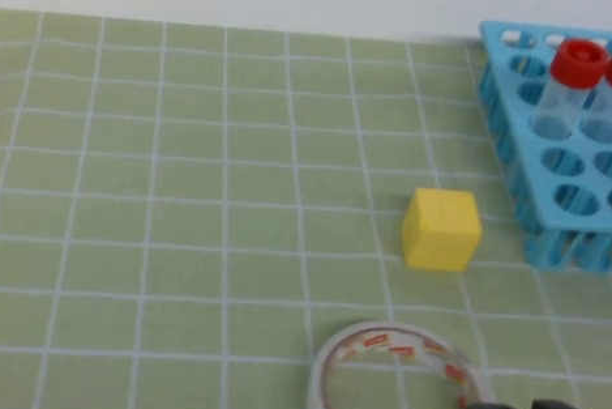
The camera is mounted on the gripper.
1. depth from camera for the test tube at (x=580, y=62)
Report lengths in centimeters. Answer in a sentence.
The camera is 49.5 cm from the test tube at (x=580, y=62).
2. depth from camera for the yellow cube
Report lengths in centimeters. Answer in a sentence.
The camera is 49.8 cm from the yellow cube.
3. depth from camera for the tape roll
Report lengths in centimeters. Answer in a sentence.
The camera is 46.3 cm from the tape roll.
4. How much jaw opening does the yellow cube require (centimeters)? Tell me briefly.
Around 5.1 cm across.
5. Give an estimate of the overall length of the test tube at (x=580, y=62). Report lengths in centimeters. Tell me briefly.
around 6.7 cm
